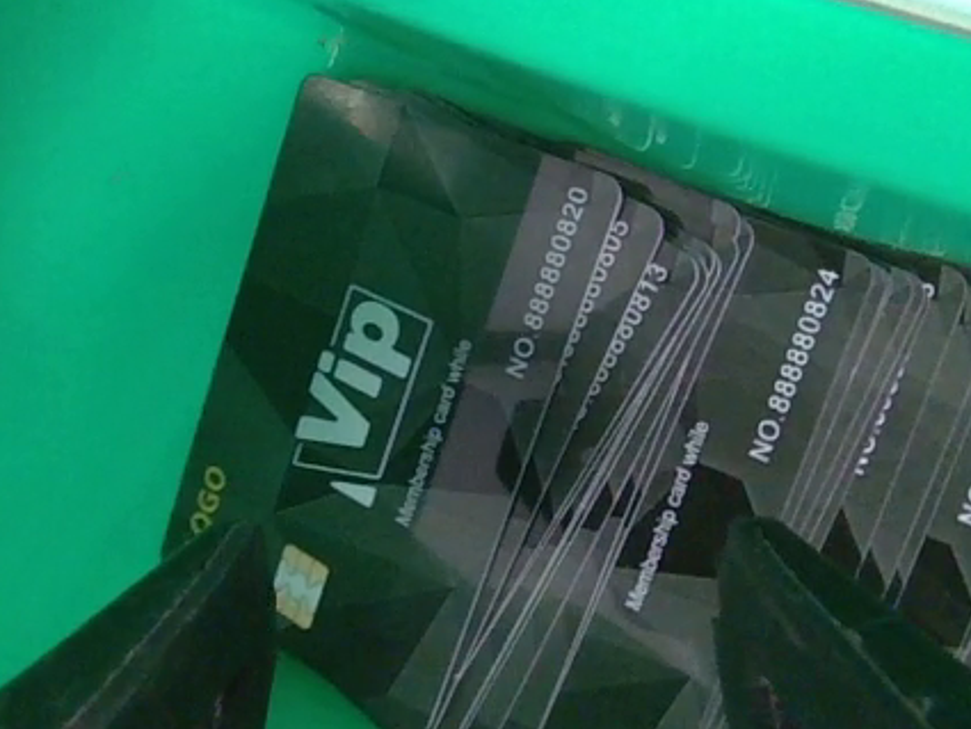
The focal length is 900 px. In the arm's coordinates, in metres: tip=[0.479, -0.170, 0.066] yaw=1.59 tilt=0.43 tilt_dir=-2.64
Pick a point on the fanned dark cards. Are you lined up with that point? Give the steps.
Fanned dark cards: at (510, 382)
Where the gripper would land: (541, 479)
Error right in the picture ≈ -0.005 m
Error up in the picture ≈ 0.013 m
Picture right, in the arm's axes = (cos(yaw), sin(yaw)) = (cos(1.59), sin(1.59)) = (-0.019, 1.000)
Picture up, in the arm's axes = (-sin(yaw), cos(yaw)) = (-1.000, -0.019)
Move = error right · picture right + error up · picture up = -0.005 · (-0.019, 1.000) + 0.013 · (-1.000, -0.019) = (-0.013, -0.005) m
New position = tip + move = (0.479, -0.170) + (-0.013, -0.005) = (0.466, -0.175) m
Length of the move = √((-0.013)² + (-0.005)²) = 0.014 m
Lined up (within 0.02 m)? 0.014 < 0.02, so yes
